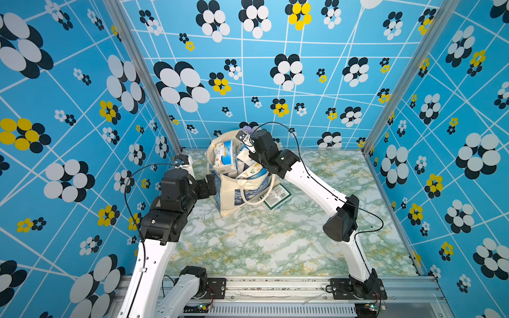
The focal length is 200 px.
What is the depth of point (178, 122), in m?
1.107
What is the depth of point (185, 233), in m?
0.898
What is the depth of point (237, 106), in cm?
104.9
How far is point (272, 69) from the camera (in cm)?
90.1
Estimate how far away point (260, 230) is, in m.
0.905
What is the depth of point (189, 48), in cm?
82.7
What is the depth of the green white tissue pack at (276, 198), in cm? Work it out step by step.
Endpoints: (266, 208), (286, 188)
Actual span ≈ 14.4 cm
Span in pixels = sqrt((286 - 266)^2 + (208 - 188)^2) = 28 px
Distance = focal length * actual span / span in pixels = 200 * 14.4 / 28 = 102.9 cm
